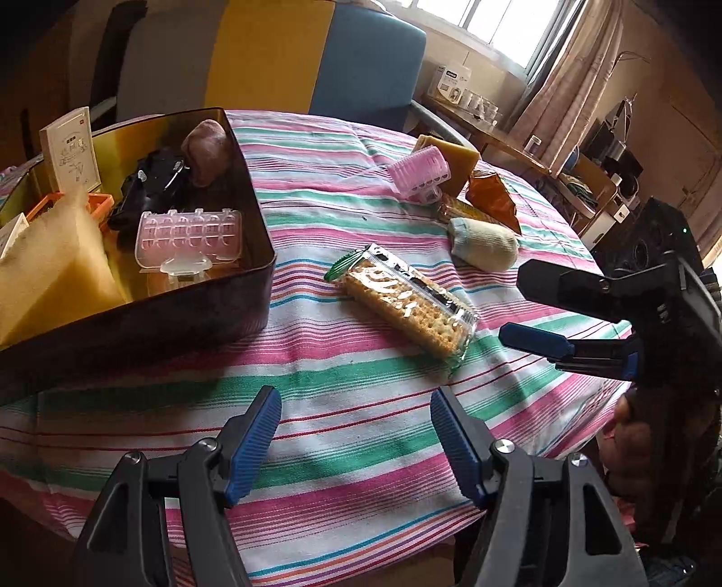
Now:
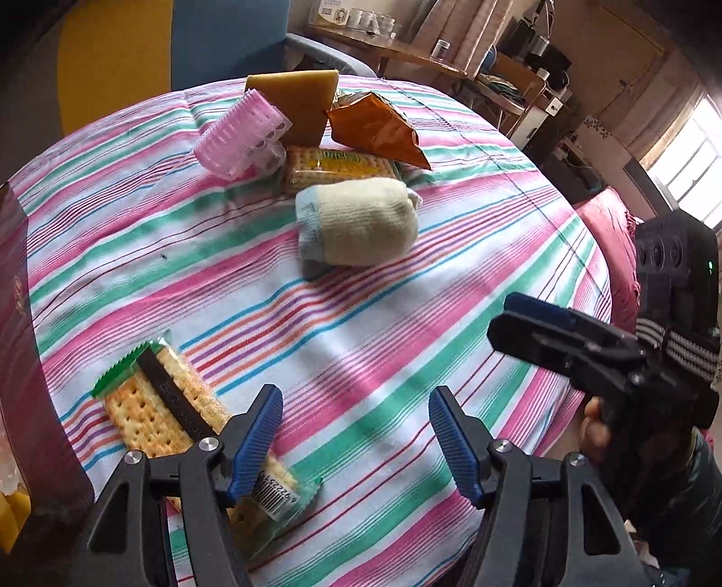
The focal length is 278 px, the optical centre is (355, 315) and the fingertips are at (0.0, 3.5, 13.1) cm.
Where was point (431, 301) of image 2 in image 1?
[517, 302]
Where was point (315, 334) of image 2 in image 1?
[459, 290]
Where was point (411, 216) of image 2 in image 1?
[515, 247]
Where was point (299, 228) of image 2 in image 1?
[455, 235]
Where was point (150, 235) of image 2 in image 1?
[352, 203]
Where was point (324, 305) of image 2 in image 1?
[462, 281]
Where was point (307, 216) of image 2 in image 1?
[461, 230]
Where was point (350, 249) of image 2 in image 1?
[483, 254]
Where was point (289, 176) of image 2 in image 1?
[443, 208]
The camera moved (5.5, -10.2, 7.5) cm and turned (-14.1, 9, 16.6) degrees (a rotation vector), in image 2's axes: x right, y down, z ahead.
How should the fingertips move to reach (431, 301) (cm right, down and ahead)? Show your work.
In image 1: (517, 302)
Lens distortion: too large to triangulate
Depth ≈ 17.0 cm
Right of the camera ≈ 4.8 cm
Down from the camera ≈ -0.9 cm
From the fingertips = (right, down, depth) - fingertips = (4.8, -0.9, 17.0) - (0.0, 3.5, 13.1) = (4.8, -4.4, 3.9) cm
Between the fingers? no
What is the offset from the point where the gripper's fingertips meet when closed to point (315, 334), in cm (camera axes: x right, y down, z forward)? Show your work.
In image 1: (459, 290)
Lens distortion: small
With the camera's turn undone = (459, 290) rotated by (14.1, -9, -16.6) degrees = (396, 198)
Disparity in y = 198 - 334 = -136 px
Pixels from centre = 198 - 315 = -117 px
Depth = (focal length × move down - pixels from centre × move ahead) / disparity = (278 × (-10.2) - (-117) × 7.5) / (-136) = (-2835.6 - (-877.5)) / (-136) = -1958.1 / (-136) = 14.4 cm
Right of the camera = (x - centre x) × depth / focal length = (315 - 355) × 14.4 / 278 = -2.1 cm
Down from the camera = (y - centre y) × depth / focal length = (334 - 315) × 14.4 / 278 = 1.0 cm
From the fingertips = (right, down, depth) - fingertips = (-2.1, 1.0, 14.4) - (0.0, 3.5, 13.1) = (-2.1, -2.5, 1.3) cm
Between the fingers? no
